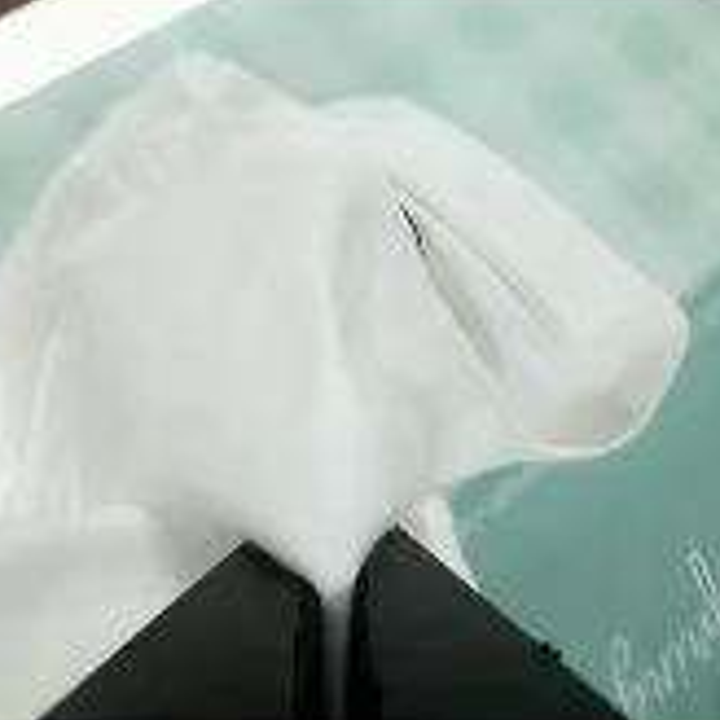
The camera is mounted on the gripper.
what is distance between pixel (15, 107) and pixel (485, 581)
a: 36.7 inches
b: 22.6 inches
c: 13.9 inches
d: 8.6 inches
c

what is distance between pixel (546, 590) and pixel (608, 550)
a: 1.6 inches
b: 6.5 inches
c: 2.5 inches
d: 4.1 inches
a

what is distance between pixel (673, 454) and pixel (643, 608)
a: 3.4 inches
b: 5.4 inches
a

From where this photo was taken, how far away is pixel (15, 107)?
a: 22.5 inches
b: 35.2 inches
a

So is pixel (643, 608) further from the camera than 30 inches, would you say?
a: No
b: Yes
a

Distance of pixel (546, 590) from the lens?
a: 215.3 inches
b: 20.7 inches
c: 98.6 inches
d: 45.1 inches
b

Distance of pixel (608, 550) from the lens?
a: 61.6 inches
b: 36.1 inches
c: 21.2 inches
d: 104.8 inches
c

